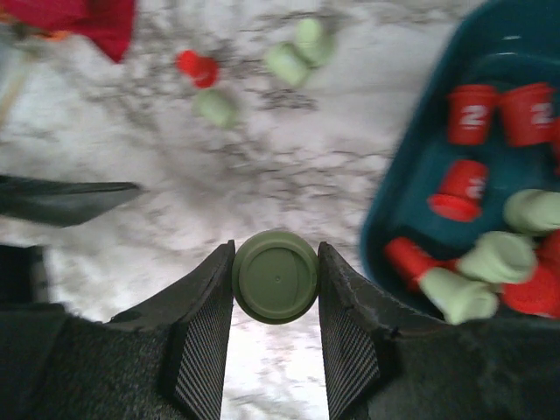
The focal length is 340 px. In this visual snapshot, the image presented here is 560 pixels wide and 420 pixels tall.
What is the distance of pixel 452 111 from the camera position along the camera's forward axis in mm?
284

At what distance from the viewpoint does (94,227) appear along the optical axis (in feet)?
1.489

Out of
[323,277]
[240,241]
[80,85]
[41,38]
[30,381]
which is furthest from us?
[41,38]

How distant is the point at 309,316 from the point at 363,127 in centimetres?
19.3

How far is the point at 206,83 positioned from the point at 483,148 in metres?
0.292

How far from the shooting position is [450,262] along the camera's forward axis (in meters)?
0.274

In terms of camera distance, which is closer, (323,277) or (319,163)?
(323,277)

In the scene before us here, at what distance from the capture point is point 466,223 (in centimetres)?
29.1

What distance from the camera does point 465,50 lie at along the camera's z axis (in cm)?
26.7

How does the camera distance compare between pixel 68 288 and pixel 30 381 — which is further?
pixel 68 288

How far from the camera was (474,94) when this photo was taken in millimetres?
266

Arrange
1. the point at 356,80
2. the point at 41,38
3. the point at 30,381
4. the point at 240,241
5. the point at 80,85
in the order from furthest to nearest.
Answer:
the point at 41,38 → the point at 80,85 → the point at 240,241 → the point at 356,80 → the point at 30,381

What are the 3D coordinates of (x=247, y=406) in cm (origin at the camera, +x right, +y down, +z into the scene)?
(-3.6, 20.3, 35.7)

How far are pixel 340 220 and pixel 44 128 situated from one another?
466mm

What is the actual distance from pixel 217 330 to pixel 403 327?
0.055 metres

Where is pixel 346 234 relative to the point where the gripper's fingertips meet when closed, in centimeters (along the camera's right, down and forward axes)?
(6.7, 0.4, 18.3)

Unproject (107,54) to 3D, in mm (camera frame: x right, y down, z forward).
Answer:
(-237, -213, 461)

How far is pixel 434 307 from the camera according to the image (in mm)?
273

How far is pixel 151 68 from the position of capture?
1.439 ft

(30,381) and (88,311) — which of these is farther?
(88,311)

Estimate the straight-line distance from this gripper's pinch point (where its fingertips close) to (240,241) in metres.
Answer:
0.228

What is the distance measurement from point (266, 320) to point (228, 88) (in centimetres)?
32.5

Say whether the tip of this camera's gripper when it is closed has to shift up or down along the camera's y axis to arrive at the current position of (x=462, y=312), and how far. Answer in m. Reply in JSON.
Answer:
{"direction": "down", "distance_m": 0.051}

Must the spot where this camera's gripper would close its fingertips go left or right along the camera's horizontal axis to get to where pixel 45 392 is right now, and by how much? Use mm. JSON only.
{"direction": "left", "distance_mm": 17}

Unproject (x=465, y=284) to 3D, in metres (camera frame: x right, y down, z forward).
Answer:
(0.128, 0.051, 0.238)

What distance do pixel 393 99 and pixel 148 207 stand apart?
0.305 meters

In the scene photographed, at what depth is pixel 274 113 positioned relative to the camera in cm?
37.0
